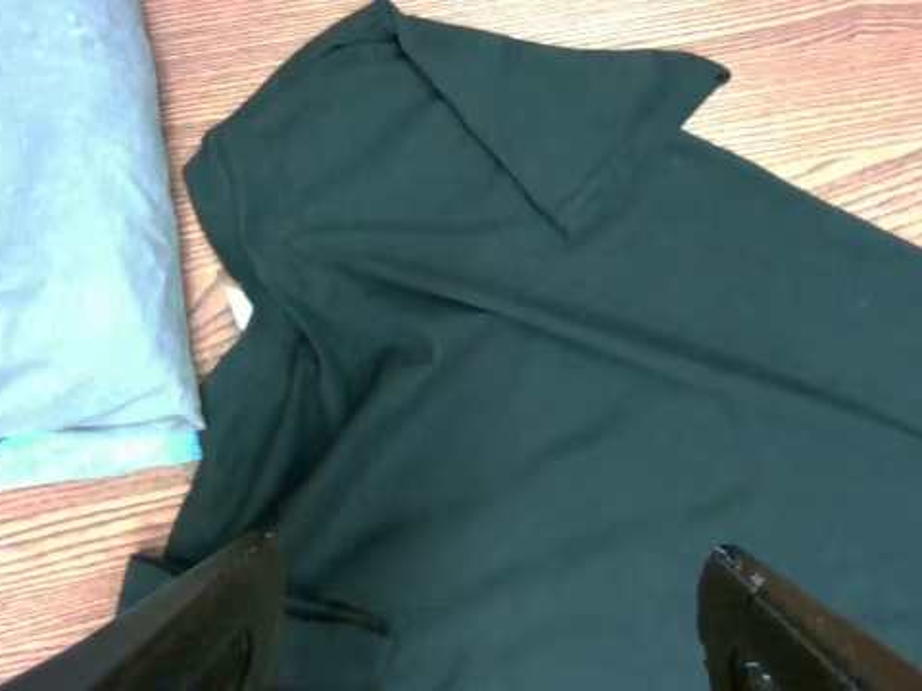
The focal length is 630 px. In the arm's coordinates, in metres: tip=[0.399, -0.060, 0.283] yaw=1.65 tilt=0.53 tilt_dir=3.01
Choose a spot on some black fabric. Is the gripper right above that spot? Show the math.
Black fabric: at (594, 363)
Where the gripper would land: (434, 429)
Gap right in the image: about 0.101 m
Gap up in the image: about 0.042 m
Image right, in the arm's axes = (cos(yaw), sin(yaw)) = (cos(1.65), sin(1.65)) = (-0.079, 0.997)
Image up, in the arm's axes = (-sin(yaw), cos(yaw)) = (-0.997, -0.079)
Move = gap right * image right + gap up * image up = 0.101 * (-0.079, 0.997) + 0.042 * (-0.997, -0.079) = (-0.050, 0.097) m
New position = tip + move = (0.399, -0.060) + (-0.050, 0.097) = (0.349, 0.037) m
Length of the move = sqrt((-0.050)^2 + 0.097^2) = 0.109 m
Lined up (within 0.02 m)? 0.109 >= 0.02, so no
